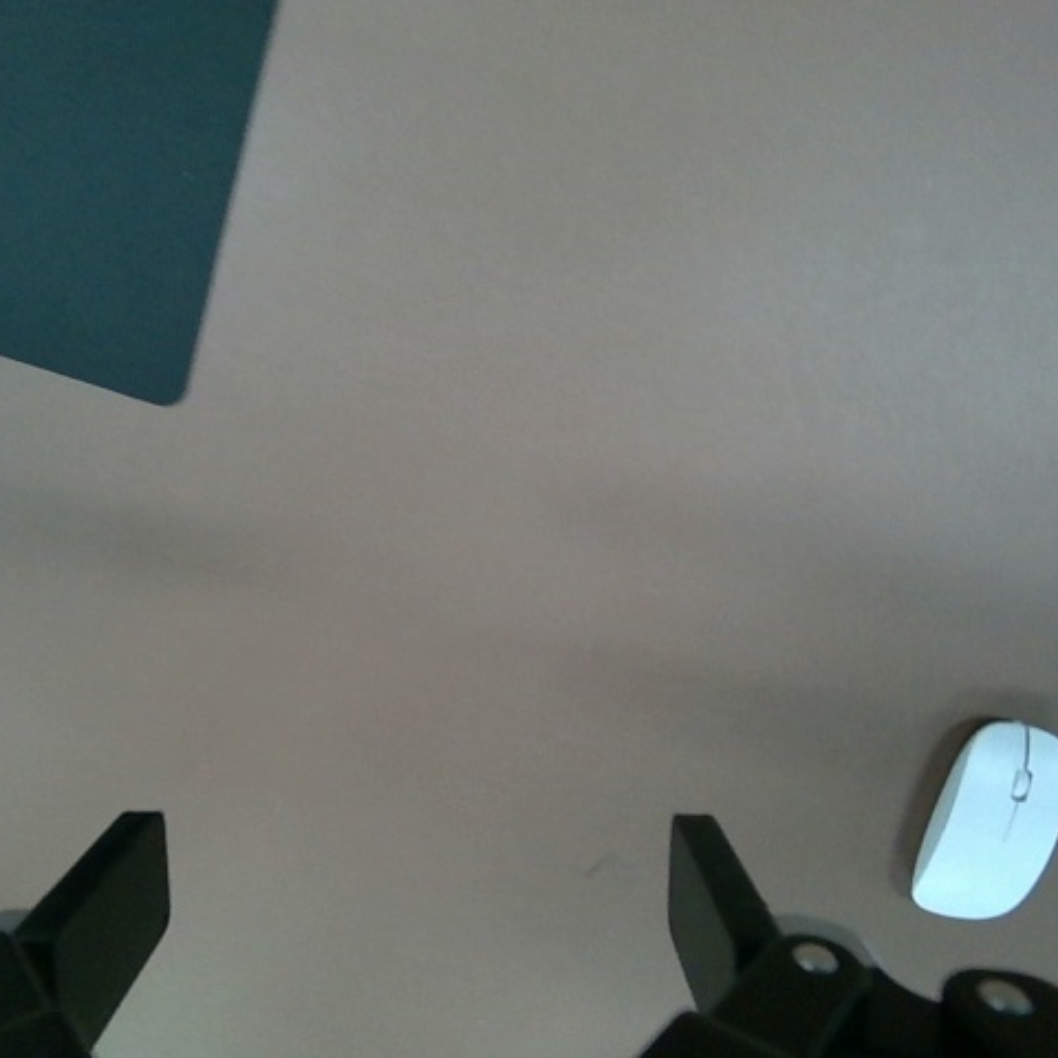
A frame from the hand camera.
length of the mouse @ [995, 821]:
10.8 cm
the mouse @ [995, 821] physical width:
6.0 cm
